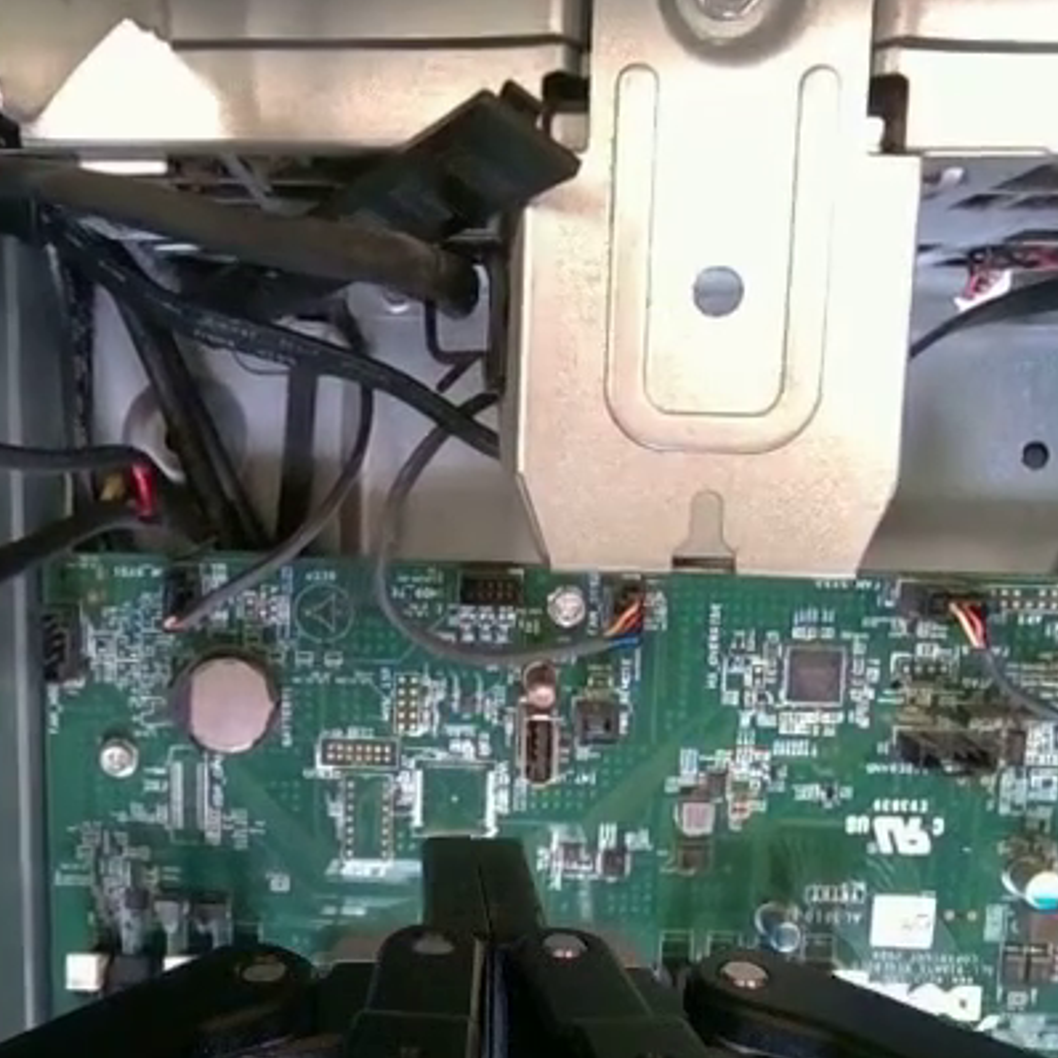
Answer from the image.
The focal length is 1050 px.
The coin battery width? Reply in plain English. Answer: 2.3 cm wide.
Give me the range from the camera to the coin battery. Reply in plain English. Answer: 21.7 cm.
